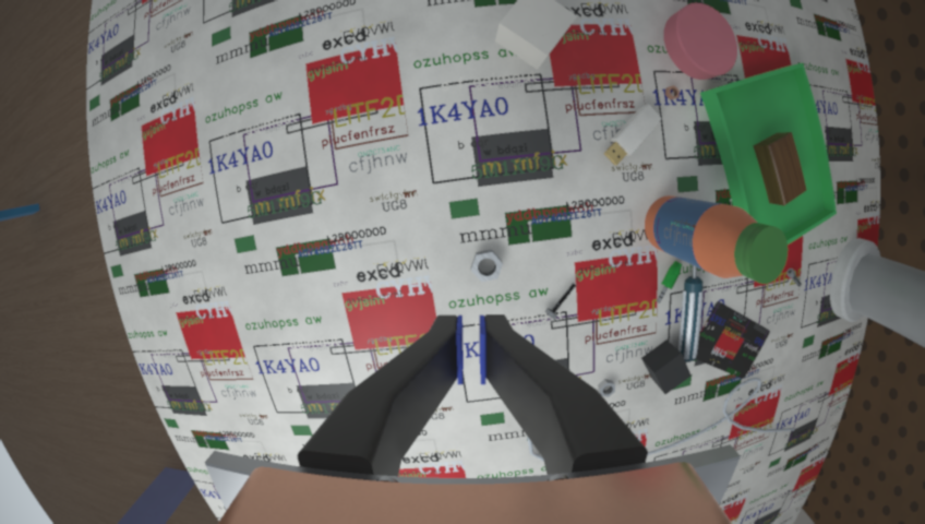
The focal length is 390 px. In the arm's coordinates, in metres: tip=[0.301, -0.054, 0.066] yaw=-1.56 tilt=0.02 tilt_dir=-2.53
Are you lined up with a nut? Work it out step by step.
Nut: at (490, 274)
Where the gripper would land: (468, 275)
Offset right in the image ≈ 0.015 m
Offset up in the image ≈ 0.003 m
Image right, in the arm's axes = (cos(yaw), sin(yaw)) = (cos(-1.56), sin(-1.56)) = (0.011, -1.000)
Image up, in the arm's axes = (-sin(yaw), cos(yaw)) = (1.000, 0.011)
Move = offset right · image right + offset up · image up = 0.015 · (0.011, -1.000) + 0.003 · (1.000, 0.011) = (0.003, -0.015) m
Goal = tip + move = (0.301, -0.054) + (0.003, -0.015) = (0.304, -0.069) m
Distance to move = √(0.003² + (-0.015)²) = 0.015 m
Lined up (within 0.02 m)? 0.015 < 0.02, so yes
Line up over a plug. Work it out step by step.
Plug: at (670, 278)
Where the gripper would land: (468, 275)
Offset right in the image ≈ 0.153 m
Offset up in the image ≈ -0.004 m
Image right, in the arm's axes = (cos(yaw), sin(yaw)) = (cos(-1.56), sin(-1.56)) = (0.011, -1.000)
Image up, in the arm's axes = (-sin(yaw), cos(yaw)) = (1.000, 0.011)
Move = offset right · image right + offset up · image up = 0.153 · (0.011, -1.000) + (-0.004) · (1.000, 0.011) = (-0.002, -0.153) m
Goal = tip + move = (0.301, -0.054) + (-0.002, -0.153) = (0.299, -0.207) m
Distance to move = √((-0.002)² + (-0.153)²) = 0.153 m
Lined up to begin with (within 0.02 m)? 0.153 ≥ 0.02, so no
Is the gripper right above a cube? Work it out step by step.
Cube: at (667, 366)
Where the gripper would land: (468, 275)
Offset right in the image ≈ 0.151 m
Offset up in the image ≈ -0.069 m
Image right, in the arm's axes = (cos(yaw), sin(yaw)) = (cos(-1.56), sin(-1.56)) = (0.011, -1.000)
Image up, in the arm's axes = (-sin(yaw), cos(yaw)) = (1.000, 0.011)
Move = offset right · image right + offset up · image up = 0.151 · (0.011, -1.000) + (-0.069) · (1.000, 0.011) = (-0.067, -0.152) m
Goal = tip + move = (0.301, -0.054) + (-0.067, -0.152) = (0.234, -0.206) m
Distance to move = √((-0.067)² + (-0.152)²) = 0.166 m
Lined up (within 0.02 m)? 0.166 ≥ 0.02, so no
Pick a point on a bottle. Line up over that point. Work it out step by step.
Bottle: at (717, 238)
Where the gripper would land: (468, 275)
Offset right in the image ≈ 0.134 m
Offset up in the image ≈ 0.042 m
Image right, in the arm's axes = (cos(yaw), sin(yaw)) = (cos(-1.56), sin(-1.56)) = (0.011, -1.000)
Image up, in the arm's axes = (-sin(yaw), cos(yaw)) = (1.000, 0.011)
Move = offset right · image right + offset up · image up = 0.134 · (0.011, -1.000) + 0.042 · (1.000, 0.011) = (0.043, -0.134) m
Goal = tip + move = (0.301, -0.054) + (0.043, -0.134) = (0.344, -0.188) m
Distance to move = √(0.043² + (-0.134)²) = 0.141 m
Lined up to begin with (within 0.02 m)? 0.141 ≥ 0.02, so no
